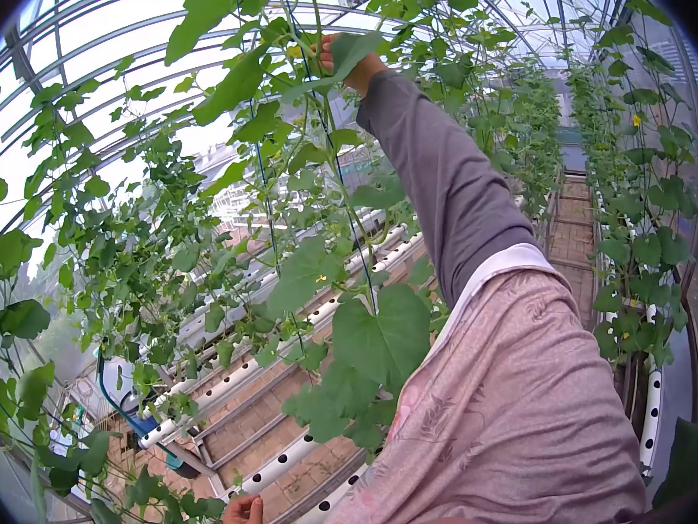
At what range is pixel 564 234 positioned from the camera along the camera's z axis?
219.3 cm

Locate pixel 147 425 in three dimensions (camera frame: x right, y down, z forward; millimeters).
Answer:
(-1201, 965, 1035)

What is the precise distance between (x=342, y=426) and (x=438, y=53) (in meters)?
1.162

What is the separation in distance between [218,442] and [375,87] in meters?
2.199

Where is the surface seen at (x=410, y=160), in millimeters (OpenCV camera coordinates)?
(61, -101, 250)

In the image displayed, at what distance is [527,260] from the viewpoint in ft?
0.559

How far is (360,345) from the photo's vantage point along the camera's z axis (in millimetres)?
371

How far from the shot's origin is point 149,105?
2.619ft

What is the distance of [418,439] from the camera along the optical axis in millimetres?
166

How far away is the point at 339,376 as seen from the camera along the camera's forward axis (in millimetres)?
455

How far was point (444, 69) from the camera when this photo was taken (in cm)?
65.2

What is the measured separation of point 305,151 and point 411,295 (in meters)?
0.306

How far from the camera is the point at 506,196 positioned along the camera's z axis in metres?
0.204

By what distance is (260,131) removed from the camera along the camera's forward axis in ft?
1.293

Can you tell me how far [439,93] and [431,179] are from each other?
2.567ft

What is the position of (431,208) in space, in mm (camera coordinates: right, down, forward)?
(78, -51, 242)

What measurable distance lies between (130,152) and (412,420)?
135.8 cm
